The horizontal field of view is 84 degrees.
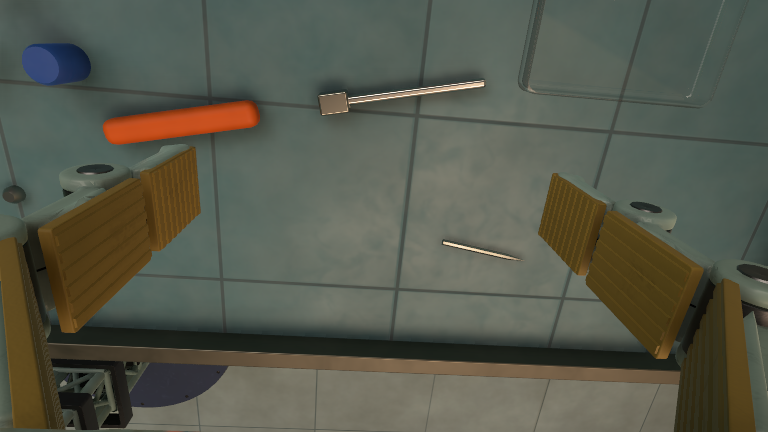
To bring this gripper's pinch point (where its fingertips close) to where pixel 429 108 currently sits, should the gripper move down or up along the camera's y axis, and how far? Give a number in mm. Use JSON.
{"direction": "up", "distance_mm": 86}

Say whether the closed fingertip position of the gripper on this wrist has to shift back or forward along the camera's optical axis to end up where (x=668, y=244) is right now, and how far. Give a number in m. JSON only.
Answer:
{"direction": "back", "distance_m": 0.065}

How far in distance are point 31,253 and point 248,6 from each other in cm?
29.2

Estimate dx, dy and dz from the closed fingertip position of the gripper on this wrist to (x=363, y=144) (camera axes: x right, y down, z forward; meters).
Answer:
(-0.015, -0.055, 0.190)

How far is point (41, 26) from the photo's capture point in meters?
0.343

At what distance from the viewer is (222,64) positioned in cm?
35.9

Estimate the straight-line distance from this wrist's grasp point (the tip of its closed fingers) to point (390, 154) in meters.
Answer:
0.200

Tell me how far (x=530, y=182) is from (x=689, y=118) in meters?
0.151

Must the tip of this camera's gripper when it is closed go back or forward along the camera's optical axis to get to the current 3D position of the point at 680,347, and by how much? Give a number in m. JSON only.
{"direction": "back", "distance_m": 0.068}

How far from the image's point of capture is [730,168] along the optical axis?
412mm

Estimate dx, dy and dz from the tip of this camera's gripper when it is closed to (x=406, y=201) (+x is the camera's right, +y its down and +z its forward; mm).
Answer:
(25, -4, 213)

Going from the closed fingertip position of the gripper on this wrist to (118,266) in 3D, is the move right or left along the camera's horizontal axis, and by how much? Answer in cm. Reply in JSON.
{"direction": "left", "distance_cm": 8.1}

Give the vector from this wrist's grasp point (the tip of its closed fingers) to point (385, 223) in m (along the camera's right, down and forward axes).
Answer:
(0.005, 0.017, 0.221)

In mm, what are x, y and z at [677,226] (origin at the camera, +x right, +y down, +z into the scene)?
(297, 11, 434)

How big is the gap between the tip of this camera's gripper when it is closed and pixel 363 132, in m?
0.197

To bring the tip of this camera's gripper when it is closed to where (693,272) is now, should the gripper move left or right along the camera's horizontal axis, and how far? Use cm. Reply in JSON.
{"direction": "right", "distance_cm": 9.0}

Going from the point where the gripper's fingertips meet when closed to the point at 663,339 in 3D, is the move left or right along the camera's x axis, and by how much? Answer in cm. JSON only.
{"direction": "right", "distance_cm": 8.7}

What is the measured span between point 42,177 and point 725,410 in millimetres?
491

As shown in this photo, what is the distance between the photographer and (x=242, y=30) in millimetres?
350

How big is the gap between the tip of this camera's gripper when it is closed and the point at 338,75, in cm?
20.3
